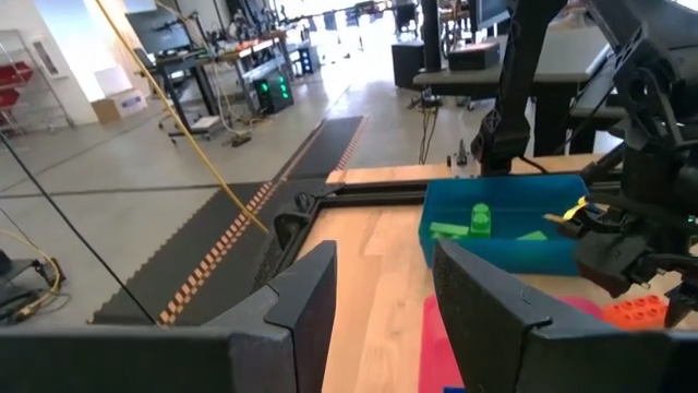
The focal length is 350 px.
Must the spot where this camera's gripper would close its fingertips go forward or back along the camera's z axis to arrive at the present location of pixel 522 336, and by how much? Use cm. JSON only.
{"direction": "back", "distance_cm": 5.1}

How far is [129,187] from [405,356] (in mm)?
3650

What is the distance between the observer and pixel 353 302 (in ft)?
1.735

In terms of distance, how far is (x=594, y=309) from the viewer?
427mm

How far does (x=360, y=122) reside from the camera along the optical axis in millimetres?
3725

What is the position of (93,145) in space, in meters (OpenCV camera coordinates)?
(-3.563, -0.748, 4.812)

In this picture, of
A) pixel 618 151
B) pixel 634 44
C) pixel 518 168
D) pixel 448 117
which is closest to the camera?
pixel 634 44

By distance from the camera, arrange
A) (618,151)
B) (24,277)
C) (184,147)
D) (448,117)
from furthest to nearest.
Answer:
(184,147), (448,117), (24,277), (618,151)

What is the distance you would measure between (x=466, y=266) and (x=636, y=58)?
1.048 feet

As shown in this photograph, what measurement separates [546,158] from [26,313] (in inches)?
103.06

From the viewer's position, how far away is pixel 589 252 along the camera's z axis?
339 mm

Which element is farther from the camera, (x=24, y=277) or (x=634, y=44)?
(x=24, y=277)

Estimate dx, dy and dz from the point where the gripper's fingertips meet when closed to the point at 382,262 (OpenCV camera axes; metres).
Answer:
(0.041, 0.086, 0.486)

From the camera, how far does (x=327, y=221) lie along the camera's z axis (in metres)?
0.733

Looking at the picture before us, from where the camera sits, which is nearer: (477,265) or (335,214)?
(477,265)

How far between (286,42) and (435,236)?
17.285ft

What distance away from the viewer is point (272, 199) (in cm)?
263.7

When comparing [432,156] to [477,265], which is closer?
[477,265]

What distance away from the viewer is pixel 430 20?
1.016 m

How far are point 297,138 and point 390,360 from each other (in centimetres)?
340.2

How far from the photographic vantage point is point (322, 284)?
0.265 ft

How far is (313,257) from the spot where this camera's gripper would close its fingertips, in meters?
0.027

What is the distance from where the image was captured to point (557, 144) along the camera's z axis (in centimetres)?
89.4

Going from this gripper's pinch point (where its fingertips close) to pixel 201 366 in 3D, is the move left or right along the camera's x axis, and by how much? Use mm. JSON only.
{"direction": "left", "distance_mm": 25}

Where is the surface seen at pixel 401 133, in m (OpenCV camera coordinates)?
(0.466, -0.617, 3.289)

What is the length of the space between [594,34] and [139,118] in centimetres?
606.3

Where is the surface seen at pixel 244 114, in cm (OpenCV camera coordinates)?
(-141.3, -113.5, 465.6)
